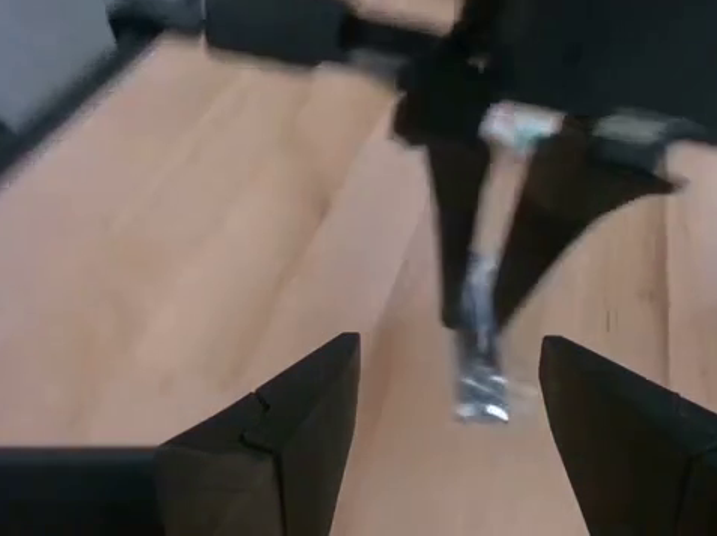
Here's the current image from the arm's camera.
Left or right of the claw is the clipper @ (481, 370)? right
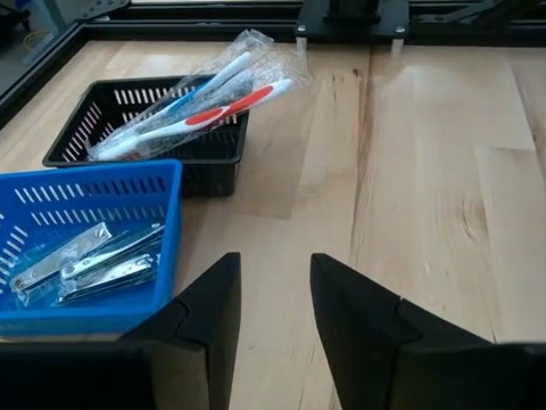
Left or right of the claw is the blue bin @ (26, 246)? left
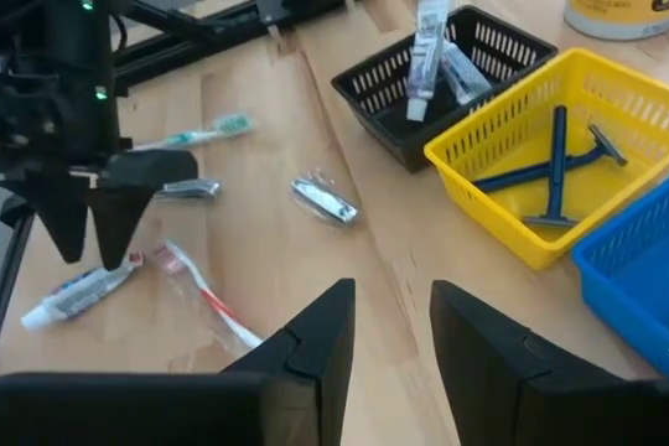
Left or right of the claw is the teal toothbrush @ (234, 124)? left
